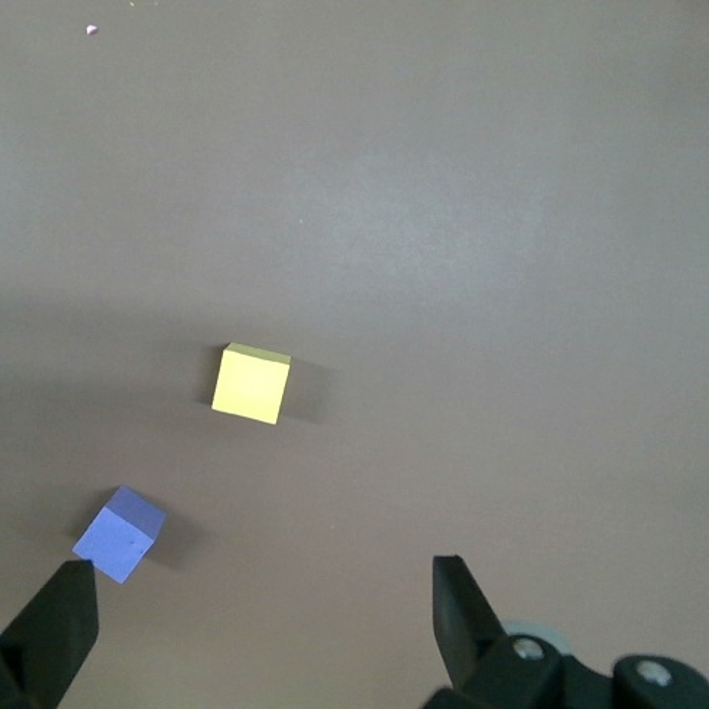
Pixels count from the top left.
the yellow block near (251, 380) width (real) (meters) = 0.061
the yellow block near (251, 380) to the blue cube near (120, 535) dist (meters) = 0.204
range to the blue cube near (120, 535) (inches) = 22.1
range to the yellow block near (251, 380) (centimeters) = 54.1
